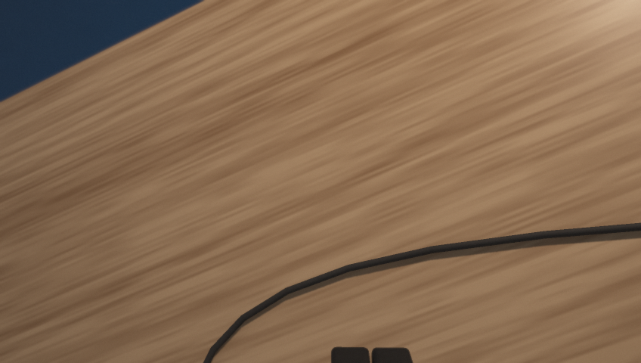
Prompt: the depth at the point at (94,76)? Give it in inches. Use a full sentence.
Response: The camera sees the point at (94,76) at a depth of 12.9 in.

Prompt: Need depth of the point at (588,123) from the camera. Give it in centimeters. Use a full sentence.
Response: The estimated depth of the point at (588,123) from the camera is 23.1 cm.

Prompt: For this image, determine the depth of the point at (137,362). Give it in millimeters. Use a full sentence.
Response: The point at (137,362) has a depth from the camera of 256 mm.

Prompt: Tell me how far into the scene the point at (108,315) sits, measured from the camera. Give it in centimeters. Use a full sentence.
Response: The point at (108,315) lies at roughly 26.9 cm from the camera.

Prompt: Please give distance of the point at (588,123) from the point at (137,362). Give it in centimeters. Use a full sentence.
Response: The direct distance between the point at (588,123) and the point at (137,362) works out to 23.1 cm.

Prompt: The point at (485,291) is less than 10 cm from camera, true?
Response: No

